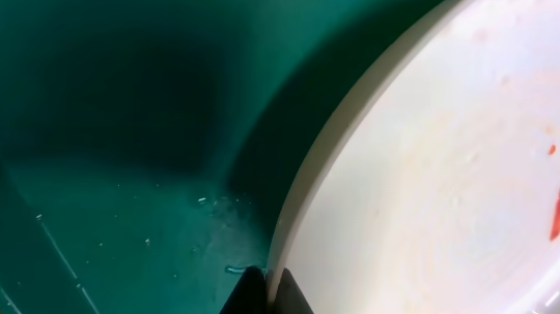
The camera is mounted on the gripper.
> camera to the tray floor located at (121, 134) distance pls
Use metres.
0.101 m.
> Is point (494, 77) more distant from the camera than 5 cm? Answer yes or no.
Yes.
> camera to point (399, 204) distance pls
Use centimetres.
10.6 cm.
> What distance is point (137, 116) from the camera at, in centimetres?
10.1 cm.
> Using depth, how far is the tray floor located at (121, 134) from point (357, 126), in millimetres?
71 mm.
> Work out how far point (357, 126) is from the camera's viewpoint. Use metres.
0.096 m.
